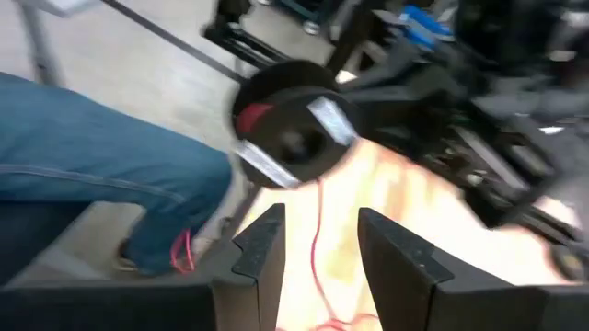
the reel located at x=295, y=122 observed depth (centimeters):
14.8
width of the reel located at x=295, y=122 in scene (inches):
2.6
